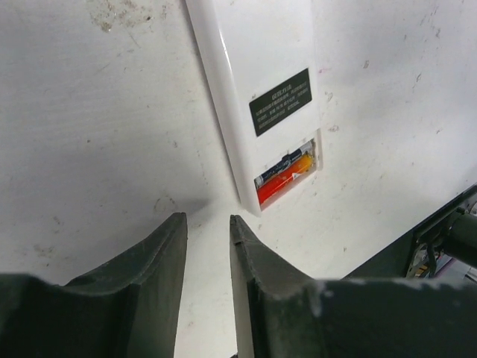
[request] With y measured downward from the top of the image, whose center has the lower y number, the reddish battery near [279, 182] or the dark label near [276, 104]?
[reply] the dark label
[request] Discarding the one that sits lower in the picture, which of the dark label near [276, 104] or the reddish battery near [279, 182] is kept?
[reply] the dark label
